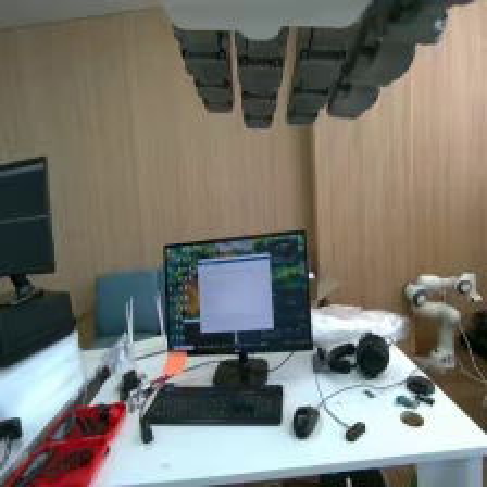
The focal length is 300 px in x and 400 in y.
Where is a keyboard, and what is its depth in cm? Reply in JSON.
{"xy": [216, 405], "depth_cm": 96.0}
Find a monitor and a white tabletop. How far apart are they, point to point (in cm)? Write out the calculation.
Monitor: at (238, 298), depth ≈ 110.0 cm
White tabletop: at (244, 446), depth ≈ 80.7 cm
Difference across the image ≈ 26.4 cm
Depth difference = 110.0 - 80.7 = 29.3 cm
Straight-line distance = √(difference across the image² + depth difference²) = √(26.4² + 29.3²) = 39.4 cm
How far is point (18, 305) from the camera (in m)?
1.090
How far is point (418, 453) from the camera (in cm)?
72.6
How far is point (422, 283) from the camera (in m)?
2.429
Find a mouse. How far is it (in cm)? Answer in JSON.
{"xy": [305, 420], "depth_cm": 82.3}
